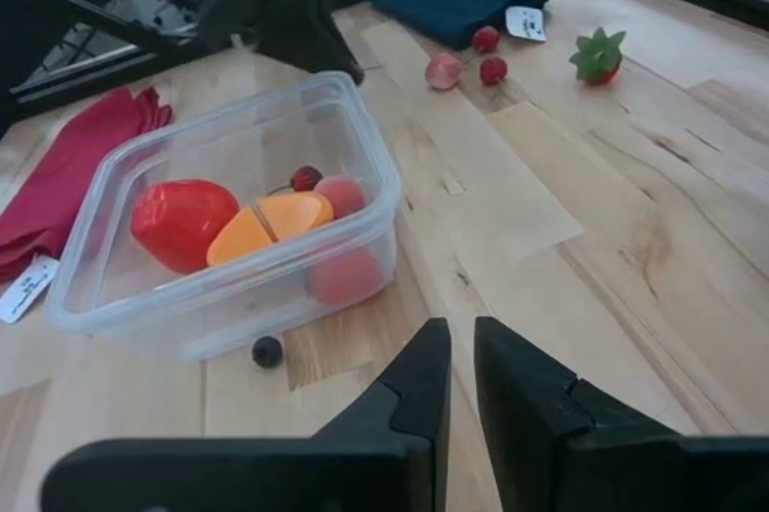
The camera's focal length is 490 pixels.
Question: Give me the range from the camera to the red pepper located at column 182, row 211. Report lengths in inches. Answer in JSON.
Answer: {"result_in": 11.0}

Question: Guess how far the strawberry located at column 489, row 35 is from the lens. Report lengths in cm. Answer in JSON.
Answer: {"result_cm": 44.2}

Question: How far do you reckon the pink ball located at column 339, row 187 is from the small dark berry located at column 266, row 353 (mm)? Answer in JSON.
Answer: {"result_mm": 112}

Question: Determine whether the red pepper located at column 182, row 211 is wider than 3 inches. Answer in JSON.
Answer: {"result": false}

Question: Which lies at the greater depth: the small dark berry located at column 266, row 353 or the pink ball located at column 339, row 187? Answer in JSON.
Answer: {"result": "pink ball"}

